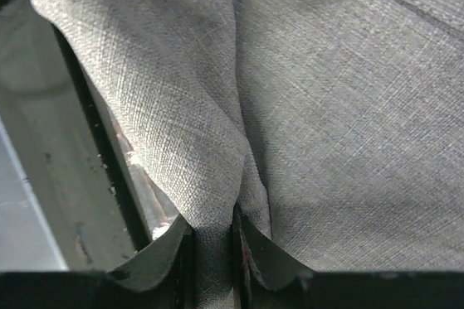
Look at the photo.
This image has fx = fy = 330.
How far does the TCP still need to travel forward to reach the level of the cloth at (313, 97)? 0.015 metres
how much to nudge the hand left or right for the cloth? right: 0.037 metres
